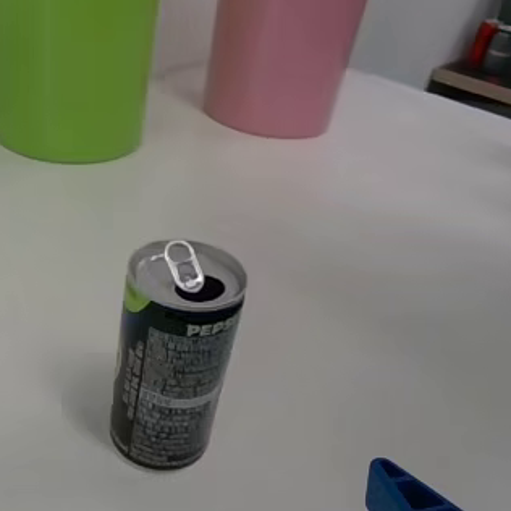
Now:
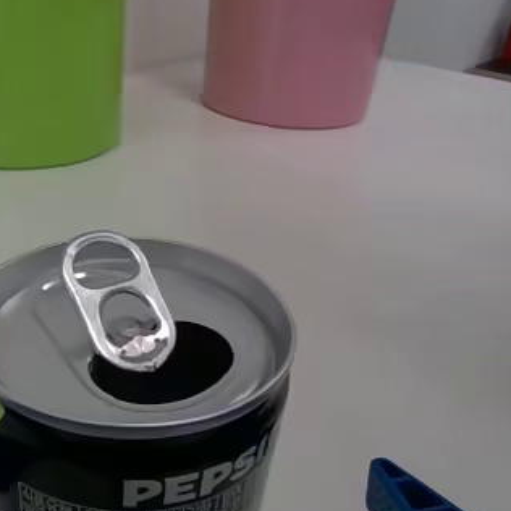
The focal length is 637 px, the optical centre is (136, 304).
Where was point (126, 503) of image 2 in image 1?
[187, 334]
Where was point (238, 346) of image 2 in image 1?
[226, 285]
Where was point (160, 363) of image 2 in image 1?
[198, 290]
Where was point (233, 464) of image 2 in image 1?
[224, 323]
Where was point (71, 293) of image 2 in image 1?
[167, 261]
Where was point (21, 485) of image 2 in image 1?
[150, 328]
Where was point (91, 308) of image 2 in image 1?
[174, 268]
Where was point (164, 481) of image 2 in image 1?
[200, 326]
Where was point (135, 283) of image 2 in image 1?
[189, 260]
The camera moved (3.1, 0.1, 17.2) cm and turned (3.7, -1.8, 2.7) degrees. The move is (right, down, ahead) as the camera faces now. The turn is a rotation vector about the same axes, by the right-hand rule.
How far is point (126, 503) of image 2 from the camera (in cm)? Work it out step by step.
In image 1: (187, 334)
Lens distortion: small
Corrected for the turn = (187, 334) rotated by (-3.7, 1.8, -2.7) degrees = (210, 373)
Shift in y = 373 − 503 = -130 px
Pixels from centre = 373 − 304 = 69 px
Depth = (focal length × move down − pixels from centre × move ahead) ÷ shift = (637 × 0.1 − 69 × 17.2) ÷ (-130) = (63.7 − 1186.8) ÷ (-130) = -1123.1 ÷ (-130) = 8.6 cm
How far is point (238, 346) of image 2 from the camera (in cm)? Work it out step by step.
In image 1: (226, 285)
Lens distortion: small
Corrected for the turn = (226, 285) rotated by (-3.7, 1.8, -2.7) degrees = (246, 321)
Shift in y = 321 − 346 = -25 px
Pixels from centre = 321 − 304 = 17 px
Depth = (focal length × move down − pixels from centre × move ahead) ÷ shift = (637 × 0.1 − 17 × 17.2) ÷ (-25) = (63.7 − 292.4) ÷ (-25) = -228.7 ÷ (-25) = 9.1 cm
